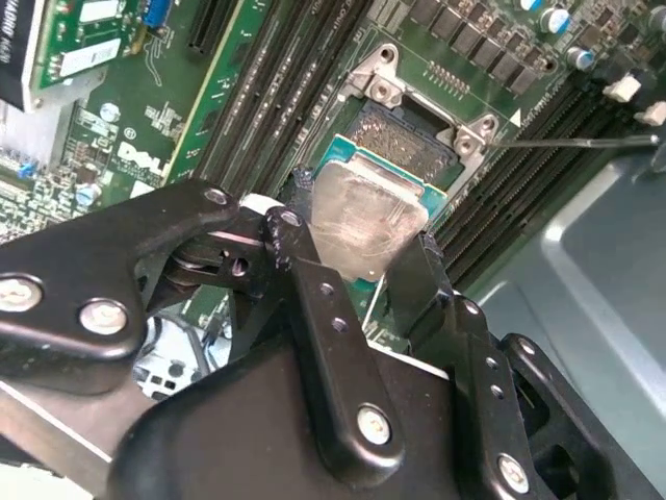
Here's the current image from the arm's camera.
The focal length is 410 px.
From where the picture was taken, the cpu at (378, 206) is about 14 centimetres away.
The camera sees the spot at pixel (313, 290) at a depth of 8 centimetres.
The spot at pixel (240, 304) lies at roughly 11 centimetres from the camera.
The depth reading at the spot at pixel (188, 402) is 6 centimetres.
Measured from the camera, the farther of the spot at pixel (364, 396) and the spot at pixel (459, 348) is the spot at pixel (459, 348).
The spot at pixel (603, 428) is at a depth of 9 centimetres.
